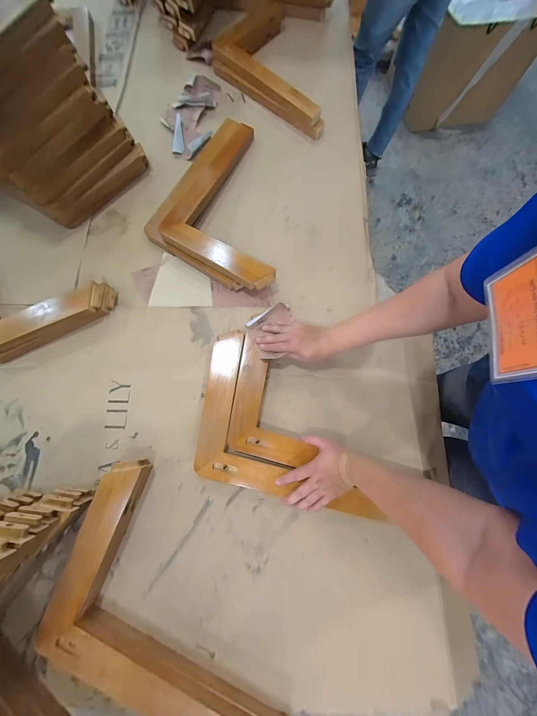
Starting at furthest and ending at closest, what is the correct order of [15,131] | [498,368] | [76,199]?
[76,199] → [15,131] → [498,368]

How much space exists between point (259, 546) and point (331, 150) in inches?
41.16

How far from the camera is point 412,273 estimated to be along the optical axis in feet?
4.413

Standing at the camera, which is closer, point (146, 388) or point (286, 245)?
point (146, 388)

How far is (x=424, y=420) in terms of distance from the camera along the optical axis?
587mm

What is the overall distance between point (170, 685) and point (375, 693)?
0.351 metres

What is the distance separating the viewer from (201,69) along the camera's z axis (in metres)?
0.835

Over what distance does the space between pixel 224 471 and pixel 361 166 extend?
904 mm

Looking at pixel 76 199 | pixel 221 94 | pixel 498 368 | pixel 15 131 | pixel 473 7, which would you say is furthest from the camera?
pixel 473 7

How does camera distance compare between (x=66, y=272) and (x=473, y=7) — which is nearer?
(x=66, y=272)

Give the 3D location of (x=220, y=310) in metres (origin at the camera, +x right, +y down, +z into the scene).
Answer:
(-0.114, -0.114, 0.610)

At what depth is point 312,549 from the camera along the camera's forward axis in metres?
0.501

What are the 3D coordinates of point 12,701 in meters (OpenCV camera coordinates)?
(-0.405, 0.543, 0.402)

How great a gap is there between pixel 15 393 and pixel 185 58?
3.897ft

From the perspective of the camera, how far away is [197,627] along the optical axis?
47.3 centimetres

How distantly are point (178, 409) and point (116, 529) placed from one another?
23.5cm

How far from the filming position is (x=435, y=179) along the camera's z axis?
1.558 metres

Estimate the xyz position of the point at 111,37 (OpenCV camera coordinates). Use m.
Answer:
(-0.576, -1.176, 0.932)

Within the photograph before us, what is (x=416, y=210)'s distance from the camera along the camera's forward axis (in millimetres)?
1490

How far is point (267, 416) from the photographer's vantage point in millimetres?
554

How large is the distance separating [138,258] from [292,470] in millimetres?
643

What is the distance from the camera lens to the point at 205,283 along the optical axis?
638 mm

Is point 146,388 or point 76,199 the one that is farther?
point 76,199
